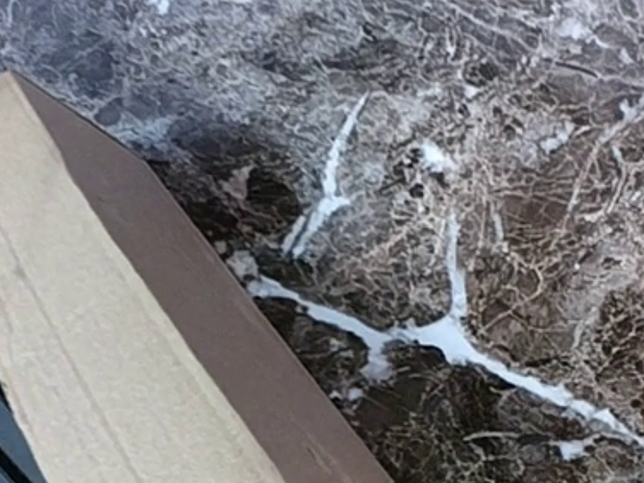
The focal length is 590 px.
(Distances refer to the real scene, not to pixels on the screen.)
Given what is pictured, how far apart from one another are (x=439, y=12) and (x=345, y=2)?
0.04 m

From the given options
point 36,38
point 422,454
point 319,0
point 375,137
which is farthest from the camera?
point 36,38

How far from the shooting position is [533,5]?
0.723 feet

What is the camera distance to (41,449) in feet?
0.42

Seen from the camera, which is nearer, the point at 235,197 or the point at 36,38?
the point at 235,197

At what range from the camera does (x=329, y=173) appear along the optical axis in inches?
8.94

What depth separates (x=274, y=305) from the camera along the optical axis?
8.61 inches

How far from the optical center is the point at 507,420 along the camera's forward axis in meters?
0.18

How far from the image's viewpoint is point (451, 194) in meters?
0.21

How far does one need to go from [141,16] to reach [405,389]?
223 millimetres

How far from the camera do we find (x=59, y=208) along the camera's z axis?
14.6 cm

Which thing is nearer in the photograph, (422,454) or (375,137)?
(422,454)

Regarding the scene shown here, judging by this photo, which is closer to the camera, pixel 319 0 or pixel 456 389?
pixel 456 389

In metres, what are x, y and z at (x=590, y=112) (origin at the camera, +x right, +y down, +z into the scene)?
(0.102, -0.049, 0.204)

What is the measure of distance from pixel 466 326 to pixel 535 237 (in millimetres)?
40

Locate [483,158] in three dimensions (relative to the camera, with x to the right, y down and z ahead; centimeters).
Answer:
(6.0, -3.1, 21.1)

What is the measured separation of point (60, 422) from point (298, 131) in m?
0.15

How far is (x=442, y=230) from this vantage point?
0.21 meters

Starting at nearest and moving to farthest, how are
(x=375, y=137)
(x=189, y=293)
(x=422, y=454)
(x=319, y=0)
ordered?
(x=189, y=293), (x=422, y=454), (x=375, y=137), (x=319, y=0)

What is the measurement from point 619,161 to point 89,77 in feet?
0.81

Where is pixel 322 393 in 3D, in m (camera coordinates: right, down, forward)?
(0.001, 0.052, 0.196)

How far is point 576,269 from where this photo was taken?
19.2 centimetres

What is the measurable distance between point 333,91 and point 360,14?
39 mm
